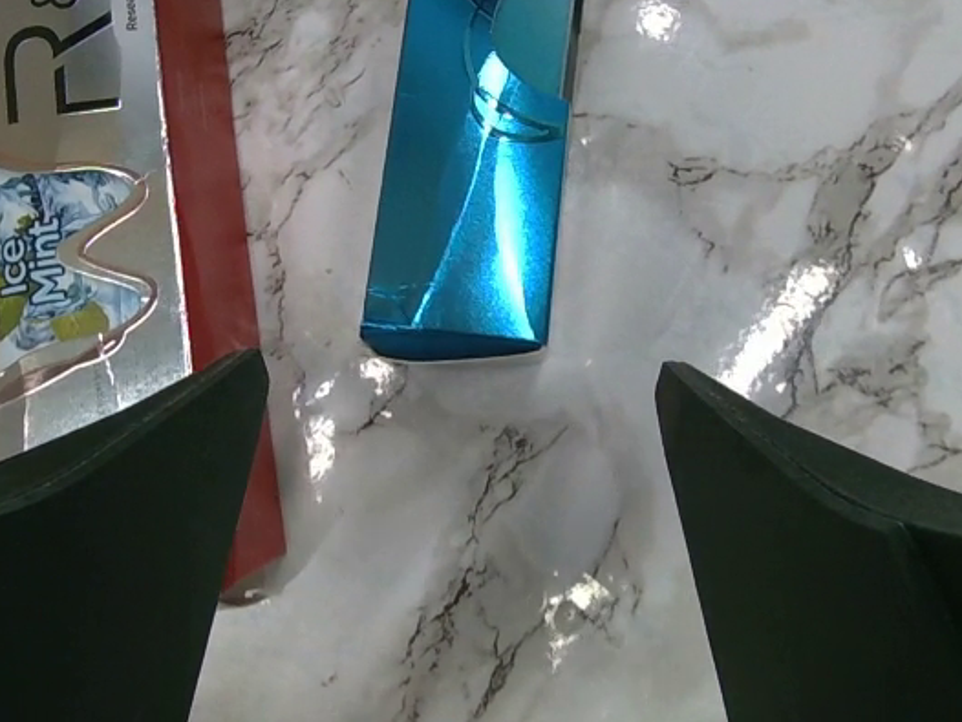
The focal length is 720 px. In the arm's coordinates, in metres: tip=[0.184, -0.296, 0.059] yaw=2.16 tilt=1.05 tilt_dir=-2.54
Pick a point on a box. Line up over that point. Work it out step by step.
Box: pixel (101, 108)
Going straight down, the gripper lands at: (466, 391)
Gap right in the image ≈ -0.080 m
Gap up in the image ≈ 0.062 m
Image right, in the arm's axes = (cos(yaw), sin(yaw)) = (cos(2.16), sin(2.16)) = (-0.556, 0.831)
Image up, in the arm's axes = (-sin(yaw), cos(yaw)) = (-0.831, -0.556)
Move = gap right · image right + gap up · image up = -0.080 · (-0.556, 0.831) + 0.062 · (-0.831, -0.556) = (-0.007, -0.101) m
Goal = tip + move = (0.184, -0.296) + (-0.007, -0.101) = (0.177, -0.397) m
Length of the move = √((-0.007)² + (-0.101)²) = 0.101 m
Lined up before moving (within 0.02 m)? 0.101 ≥ 0.02, so no
